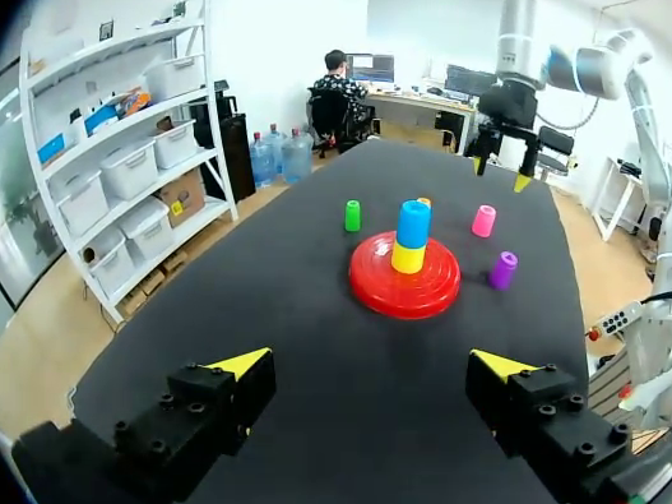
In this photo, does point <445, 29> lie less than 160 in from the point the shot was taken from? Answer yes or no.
Yes.
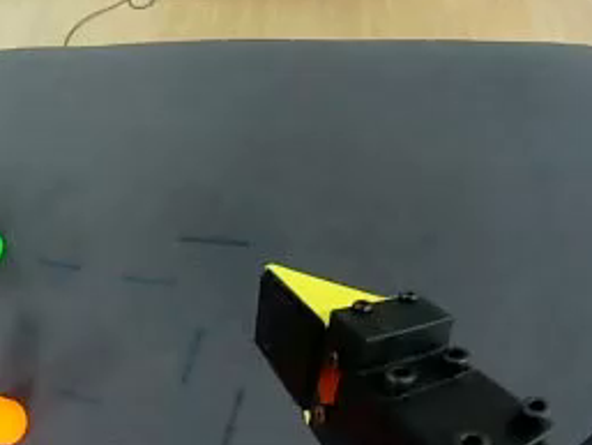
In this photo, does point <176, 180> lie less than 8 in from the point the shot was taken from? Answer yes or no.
No.
